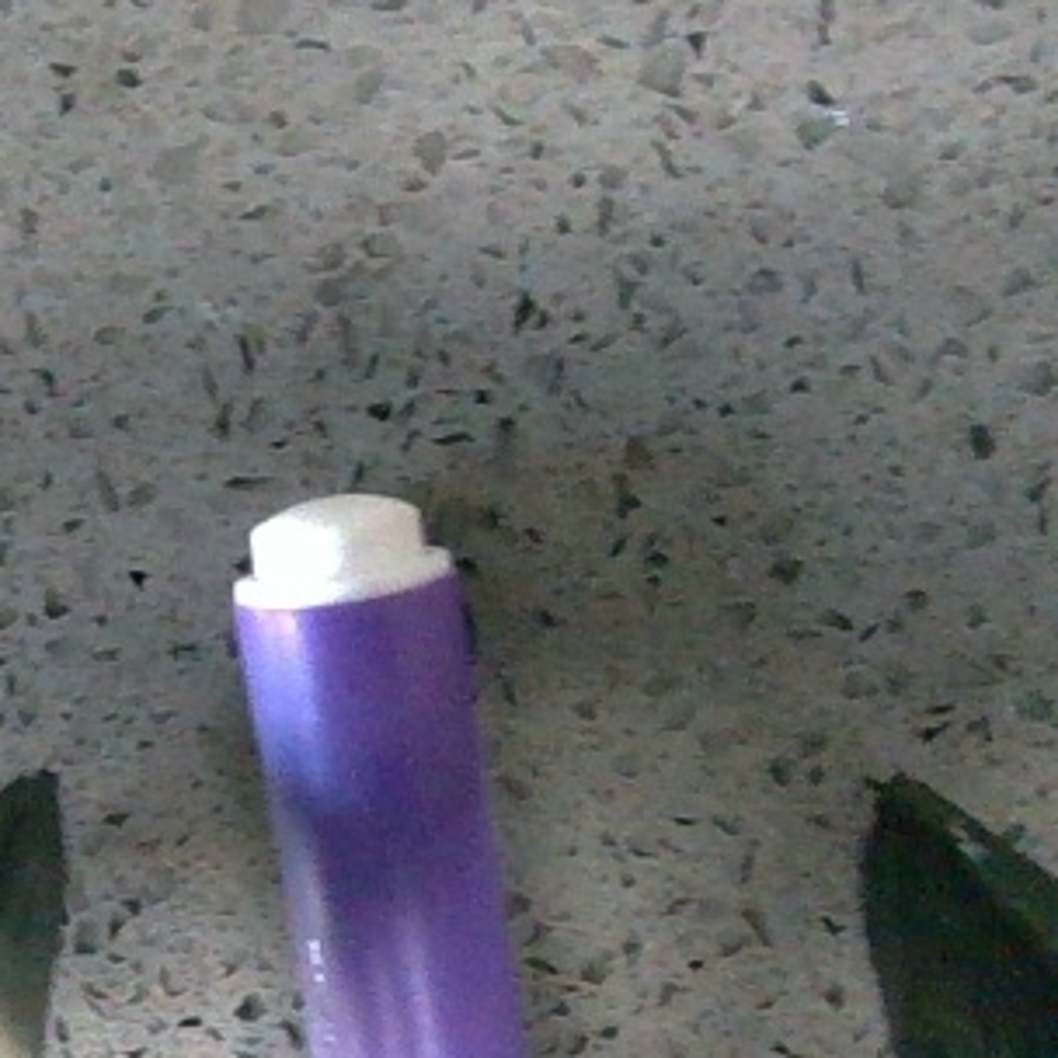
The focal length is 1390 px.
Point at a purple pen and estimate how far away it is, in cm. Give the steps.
Position in the image: (349, 607)
Endpoints: (296, 947), (503, 918)
Apparent span = √((503 - 296)² + (947 - 918)²) = 209 px
Actual span ≈ 1.5 cm
Distance = focal length · actual span / apparent span = 1390 · 1.5 / 209 = 10.0 cm
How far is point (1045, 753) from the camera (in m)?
0.101
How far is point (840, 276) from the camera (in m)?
0.099
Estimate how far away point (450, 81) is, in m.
0.099
